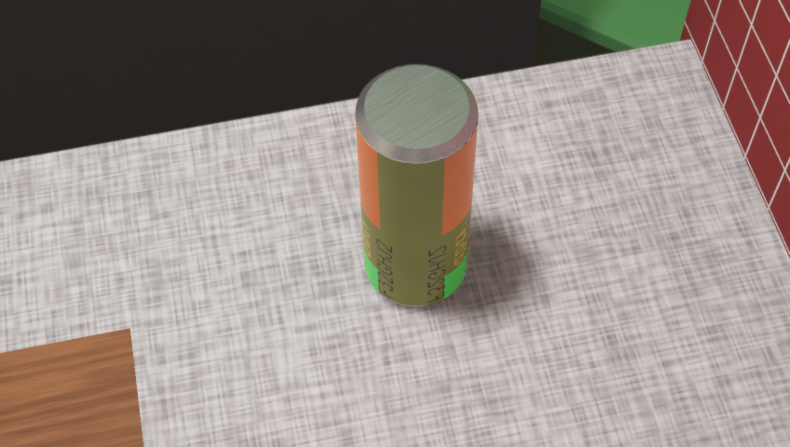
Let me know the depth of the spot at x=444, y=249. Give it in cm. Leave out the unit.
59.0
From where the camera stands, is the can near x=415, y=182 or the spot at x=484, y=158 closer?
can near x=415, y=182
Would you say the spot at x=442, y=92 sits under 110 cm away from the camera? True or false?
True.
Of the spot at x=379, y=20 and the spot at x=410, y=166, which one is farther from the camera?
spot at x=379, y=20
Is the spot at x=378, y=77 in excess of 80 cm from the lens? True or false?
False.
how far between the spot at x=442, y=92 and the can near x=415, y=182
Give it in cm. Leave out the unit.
4.0
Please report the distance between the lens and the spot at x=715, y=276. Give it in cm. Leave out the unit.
64.3
